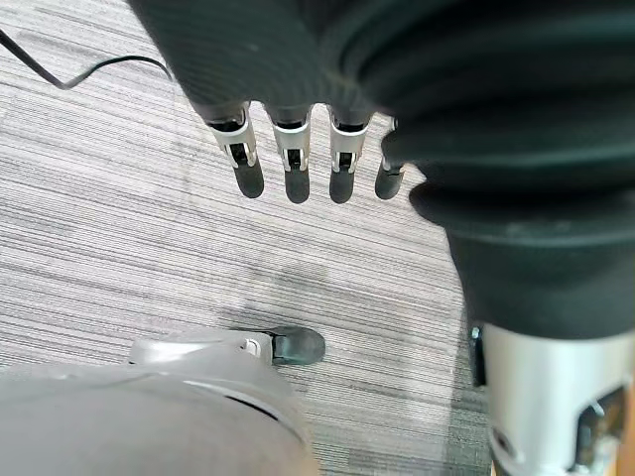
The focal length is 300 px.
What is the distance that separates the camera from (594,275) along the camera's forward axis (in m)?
0.062

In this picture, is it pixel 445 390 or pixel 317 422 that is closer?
pixel 317 422

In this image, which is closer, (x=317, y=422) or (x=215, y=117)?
(x=215, y=117)

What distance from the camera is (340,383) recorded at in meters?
0.542

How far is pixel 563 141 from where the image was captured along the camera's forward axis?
0.050 meters

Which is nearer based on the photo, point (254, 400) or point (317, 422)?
point (254, 400)

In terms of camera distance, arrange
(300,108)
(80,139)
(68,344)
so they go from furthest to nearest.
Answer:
(80,139) > (68,344) > (300,108)

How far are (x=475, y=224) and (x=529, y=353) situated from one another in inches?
1.46

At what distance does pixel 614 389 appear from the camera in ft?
0.242

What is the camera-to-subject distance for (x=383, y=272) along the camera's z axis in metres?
0.601

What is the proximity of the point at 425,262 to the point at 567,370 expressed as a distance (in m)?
0.571

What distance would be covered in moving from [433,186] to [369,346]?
0.530m

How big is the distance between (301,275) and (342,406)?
244 millimetres

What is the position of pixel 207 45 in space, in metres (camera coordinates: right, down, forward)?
(-0.029, -0.050, 0.074)

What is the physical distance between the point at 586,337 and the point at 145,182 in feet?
2.058

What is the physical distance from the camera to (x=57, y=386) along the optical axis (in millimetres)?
150

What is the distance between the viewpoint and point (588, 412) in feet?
0.246

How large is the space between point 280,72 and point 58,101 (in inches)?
27.13

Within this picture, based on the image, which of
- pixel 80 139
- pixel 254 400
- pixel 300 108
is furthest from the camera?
pixel 80 139

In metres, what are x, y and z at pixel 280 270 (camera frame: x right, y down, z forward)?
(-0.087, 0.043, 0.562)

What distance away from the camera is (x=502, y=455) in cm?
8.9

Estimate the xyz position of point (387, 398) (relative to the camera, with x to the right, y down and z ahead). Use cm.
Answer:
(11.1, 27.7, 55.3)

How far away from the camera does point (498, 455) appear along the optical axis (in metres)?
0.091
